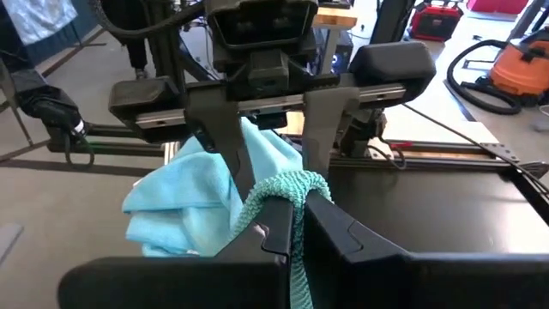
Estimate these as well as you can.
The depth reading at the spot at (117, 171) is 1630 millimetres.
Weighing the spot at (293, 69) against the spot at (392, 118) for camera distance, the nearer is the spot at (293, 69).
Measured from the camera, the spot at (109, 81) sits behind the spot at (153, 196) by 2013 millimetres.
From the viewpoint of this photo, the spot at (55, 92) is 512 millimetres away.
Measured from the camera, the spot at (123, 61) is 2645 millimetres away.
